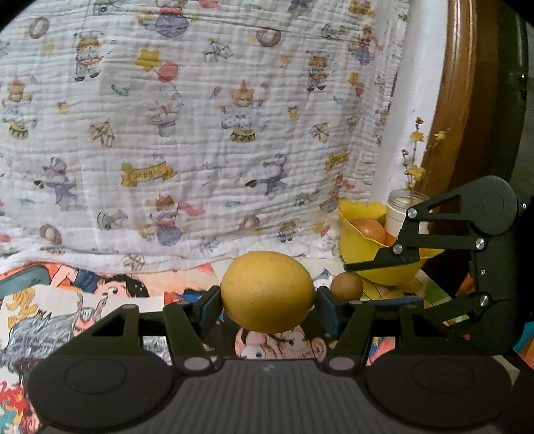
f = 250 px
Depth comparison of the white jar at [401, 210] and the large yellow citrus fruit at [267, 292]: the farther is the white jar.
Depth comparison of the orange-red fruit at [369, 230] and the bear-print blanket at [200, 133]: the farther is the orange-red fruit.
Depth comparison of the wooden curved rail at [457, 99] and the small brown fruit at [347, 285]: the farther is the wooden curved rail.
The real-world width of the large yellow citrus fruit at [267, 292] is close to 5.8 cm.
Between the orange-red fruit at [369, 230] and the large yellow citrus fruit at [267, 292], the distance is 30.8 cm.
